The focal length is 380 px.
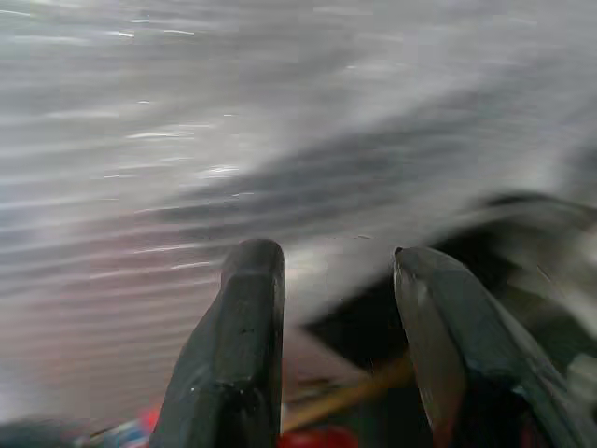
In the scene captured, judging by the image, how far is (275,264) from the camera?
80mm

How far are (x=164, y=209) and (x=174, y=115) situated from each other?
0.034 metres

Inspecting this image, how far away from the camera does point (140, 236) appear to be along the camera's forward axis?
0.428ft

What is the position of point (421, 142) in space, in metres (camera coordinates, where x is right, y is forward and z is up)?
(0.046, 0.145, 0.031)

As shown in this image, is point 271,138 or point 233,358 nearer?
point 233,358

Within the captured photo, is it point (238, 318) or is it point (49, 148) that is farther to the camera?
point (49, 148)

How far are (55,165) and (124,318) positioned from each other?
7.1 centimetres

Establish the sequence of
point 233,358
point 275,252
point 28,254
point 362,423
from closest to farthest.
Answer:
point 233,358
point 275,252
point 28,254
point 362,423

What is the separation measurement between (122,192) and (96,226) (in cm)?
1.6

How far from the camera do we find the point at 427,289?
0.243ft

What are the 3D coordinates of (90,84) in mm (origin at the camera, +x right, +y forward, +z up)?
(-55, 99, 36)

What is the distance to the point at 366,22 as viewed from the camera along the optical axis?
0.103 m

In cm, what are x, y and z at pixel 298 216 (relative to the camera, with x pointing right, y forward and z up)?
(-0.1, 15.1, 0.3)

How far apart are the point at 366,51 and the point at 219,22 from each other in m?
0.042

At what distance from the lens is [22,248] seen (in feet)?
0.390

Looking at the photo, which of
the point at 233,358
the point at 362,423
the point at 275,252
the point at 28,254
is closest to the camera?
the point at 233,358

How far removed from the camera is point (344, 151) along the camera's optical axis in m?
0.137

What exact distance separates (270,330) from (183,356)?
15mm

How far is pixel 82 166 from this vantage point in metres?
0.110

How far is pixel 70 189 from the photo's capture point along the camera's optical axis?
4.43 inches

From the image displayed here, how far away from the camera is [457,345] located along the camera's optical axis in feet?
0.200

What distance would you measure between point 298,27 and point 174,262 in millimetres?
92

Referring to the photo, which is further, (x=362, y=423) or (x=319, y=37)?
(x=362, y=423)
